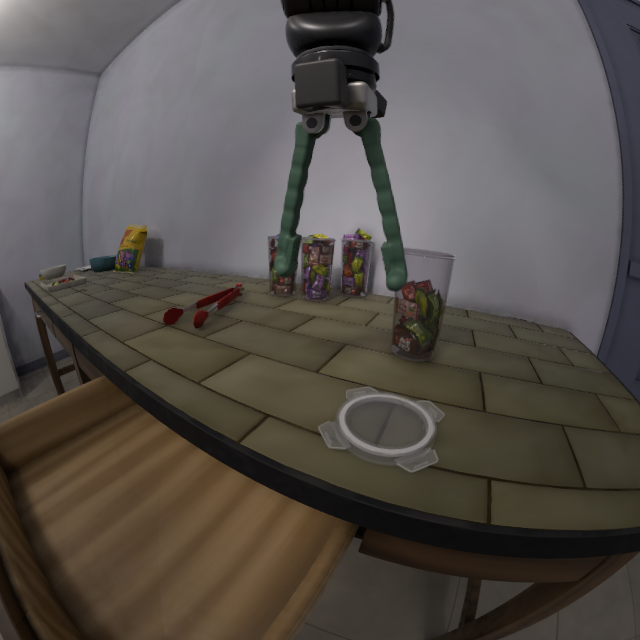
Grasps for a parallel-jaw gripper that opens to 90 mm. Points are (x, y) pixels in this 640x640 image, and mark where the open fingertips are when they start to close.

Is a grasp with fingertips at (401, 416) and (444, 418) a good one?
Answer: Yes

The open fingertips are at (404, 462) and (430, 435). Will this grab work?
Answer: No

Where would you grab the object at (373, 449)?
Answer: [[410, 432], [443, 437]]

